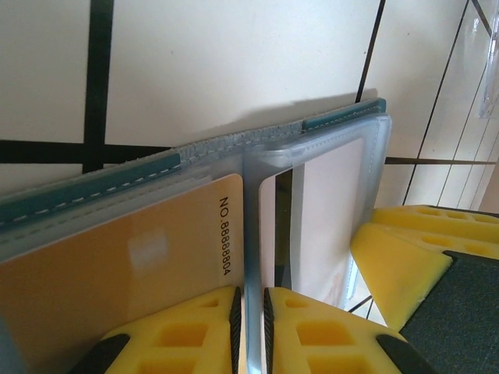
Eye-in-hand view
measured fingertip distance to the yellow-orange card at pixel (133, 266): 4 cm
